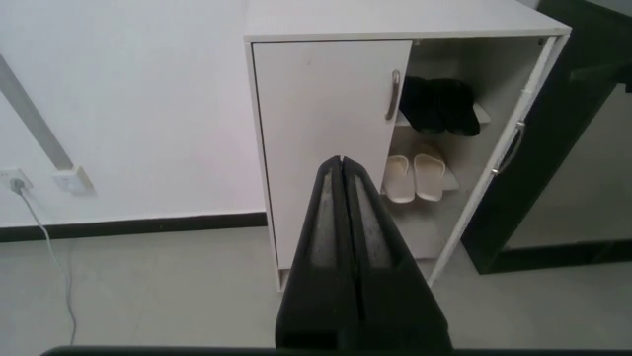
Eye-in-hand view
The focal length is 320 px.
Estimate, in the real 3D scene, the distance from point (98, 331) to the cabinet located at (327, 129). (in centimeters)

roughly 100.4cm

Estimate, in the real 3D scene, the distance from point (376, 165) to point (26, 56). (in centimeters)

roughly 90.9cm

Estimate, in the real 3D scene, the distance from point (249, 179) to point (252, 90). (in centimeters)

roughly 61.9cm

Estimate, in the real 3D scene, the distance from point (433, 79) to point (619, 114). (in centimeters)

roughly 44.0cm

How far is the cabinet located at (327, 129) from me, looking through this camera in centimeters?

Approximately 66.1cm.

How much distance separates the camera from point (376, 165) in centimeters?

75.2cm or so.

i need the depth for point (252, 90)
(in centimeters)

56.2cm or so.

